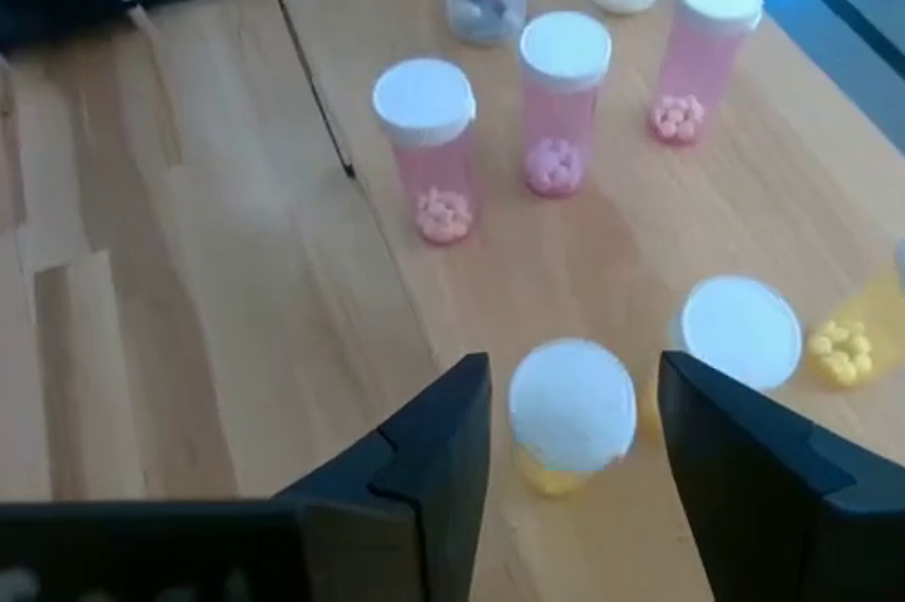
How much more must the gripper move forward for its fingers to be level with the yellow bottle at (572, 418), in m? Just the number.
0.007
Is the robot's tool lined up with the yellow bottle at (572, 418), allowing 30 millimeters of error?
yes
